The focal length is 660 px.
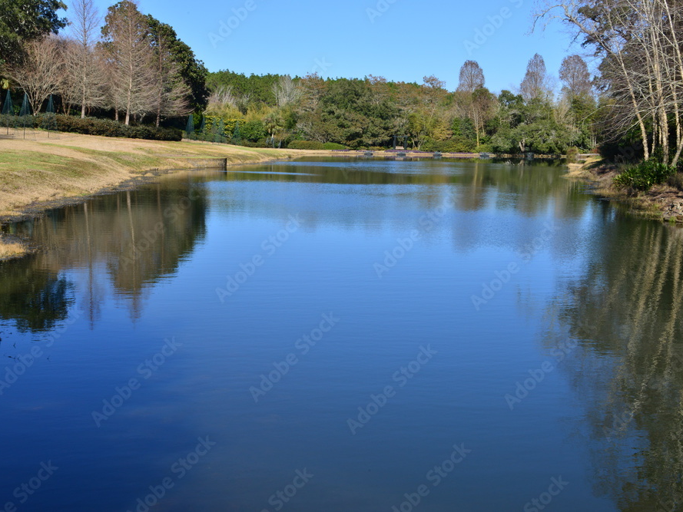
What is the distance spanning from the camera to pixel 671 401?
26.0 ft

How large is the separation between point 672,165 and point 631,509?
85.5 ft

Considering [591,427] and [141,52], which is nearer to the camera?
[591,427]

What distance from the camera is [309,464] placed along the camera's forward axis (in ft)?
20.5

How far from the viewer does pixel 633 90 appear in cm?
3065

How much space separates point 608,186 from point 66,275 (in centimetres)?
3107

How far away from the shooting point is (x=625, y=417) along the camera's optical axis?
7477mm

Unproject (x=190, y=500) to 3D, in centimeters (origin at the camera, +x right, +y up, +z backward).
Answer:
(-130, -209, -565)

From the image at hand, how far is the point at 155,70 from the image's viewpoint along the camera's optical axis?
221 feet

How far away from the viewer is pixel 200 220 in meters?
21.8

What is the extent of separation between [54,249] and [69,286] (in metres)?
3.44

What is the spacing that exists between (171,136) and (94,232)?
48095mm

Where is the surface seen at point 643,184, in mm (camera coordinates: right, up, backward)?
(13514, 3200, -29858)

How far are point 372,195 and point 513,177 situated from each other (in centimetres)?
2019

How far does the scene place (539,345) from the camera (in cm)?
993

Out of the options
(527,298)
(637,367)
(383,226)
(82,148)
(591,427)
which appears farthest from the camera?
(82,148)

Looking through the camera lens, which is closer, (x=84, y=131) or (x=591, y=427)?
(x=591, y=427)

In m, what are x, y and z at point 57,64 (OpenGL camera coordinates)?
(-23.74, 16.04, -54.91)

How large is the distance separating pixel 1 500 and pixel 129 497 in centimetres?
105

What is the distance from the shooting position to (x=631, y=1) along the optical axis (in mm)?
28622

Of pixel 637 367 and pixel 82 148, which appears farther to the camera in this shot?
pixel 82 148

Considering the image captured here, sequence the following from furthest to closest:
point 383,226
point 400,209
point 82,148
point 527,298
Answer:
point 82,148 → point 400,209 → point 383,226 → point 527,298

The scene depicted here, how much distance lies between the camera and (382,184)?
3895cm
